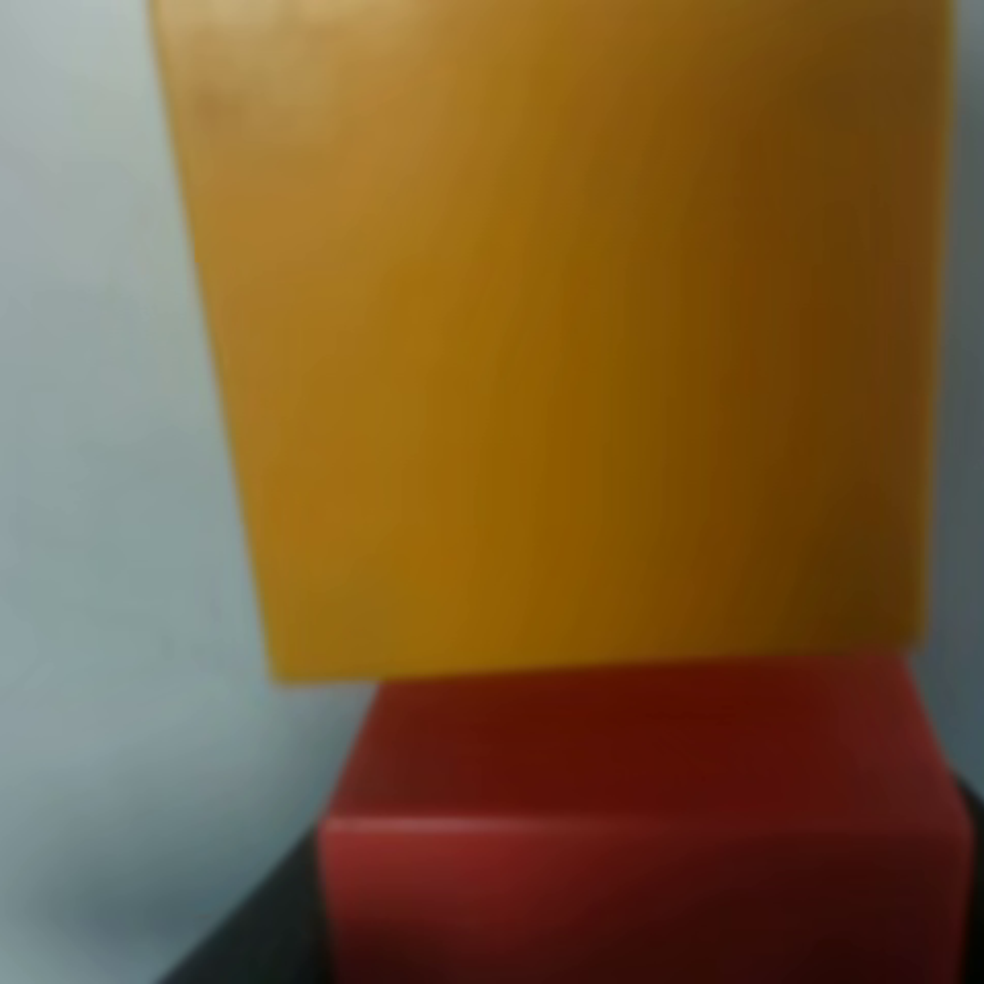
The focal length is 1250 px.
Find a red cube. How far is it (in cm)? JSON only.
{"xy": [640, 821], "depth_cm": 8.7}
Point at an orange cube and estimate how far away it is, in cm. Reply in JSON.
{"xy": [568, 329], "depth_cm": 7.2}
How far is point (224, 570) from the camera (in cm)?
11.8
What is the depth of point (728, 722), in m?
0.10
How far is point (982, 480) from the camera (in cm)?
12.1
